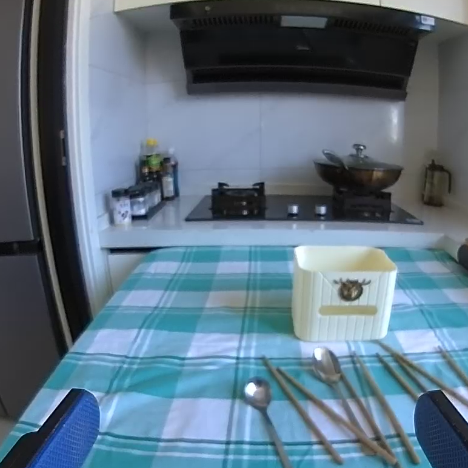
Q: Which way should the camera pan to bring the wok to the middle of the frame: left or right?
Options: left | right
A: right
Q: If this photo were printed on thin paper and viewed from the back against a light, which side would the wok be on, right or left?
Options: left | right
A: left
